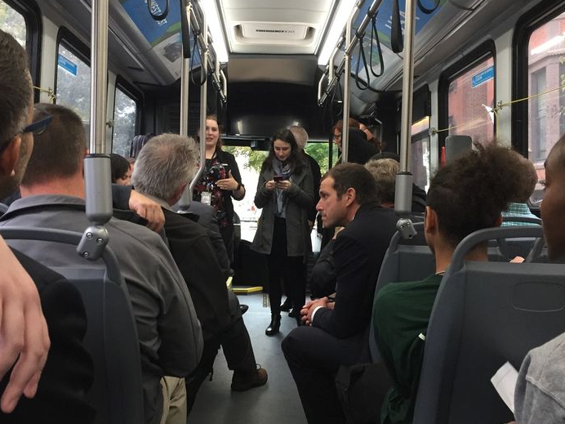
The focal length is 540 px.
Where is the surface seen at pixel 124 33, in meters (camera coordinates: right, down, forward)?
(-1.33, -1.50, 4.50)

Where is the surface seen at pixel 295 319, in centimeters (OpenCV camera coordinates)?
(10, 90, 457)

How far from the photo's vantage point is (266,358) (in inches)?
143

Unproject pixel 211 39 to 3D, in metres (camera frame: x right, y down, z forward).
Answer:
(-0.63, -1.53, 4.75)

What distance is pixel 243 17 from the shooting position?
4988 mm

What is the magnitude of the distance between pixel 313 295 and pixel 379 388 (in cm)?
122

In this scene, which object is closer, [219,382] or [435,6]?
[435,6]

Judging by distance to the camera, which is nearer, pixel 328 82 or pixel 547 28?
pixel 547 28

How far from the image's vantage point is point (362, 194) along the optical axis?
2.62 m

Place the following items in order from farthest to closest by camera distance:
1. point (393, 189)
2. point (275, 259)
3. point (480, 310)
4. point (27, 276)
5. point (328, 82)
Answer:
point (328, 82)
point (275, 259)
point (393, 189)
point (480, 310)
point (27, 276)

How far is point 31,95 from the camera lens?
0.84 metres

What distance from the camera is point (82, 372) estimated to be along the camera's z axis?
77 cm

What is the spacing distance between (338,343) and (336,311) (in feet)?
0.43

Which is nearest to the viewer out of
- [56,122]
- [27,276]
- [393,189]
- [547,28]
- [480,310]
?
[27,276]

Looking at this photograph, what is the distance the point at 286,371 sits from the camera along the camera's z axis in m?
3.40

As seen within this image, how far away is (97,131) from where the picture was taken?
4.04 feet

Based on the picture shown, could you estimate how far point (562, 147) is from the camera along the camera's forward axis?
2.88 feet

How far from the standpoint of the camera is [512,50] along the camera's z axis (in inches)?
149

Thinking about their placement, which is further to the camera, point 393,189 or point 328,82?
point 328,82

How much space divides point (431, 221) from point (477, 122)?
10.5 feet

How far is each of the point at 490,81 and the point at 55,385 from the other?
166 inches

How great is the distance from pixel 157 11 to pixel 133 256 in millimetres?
3384

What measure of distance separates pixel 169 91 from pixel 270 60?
132 centimetres
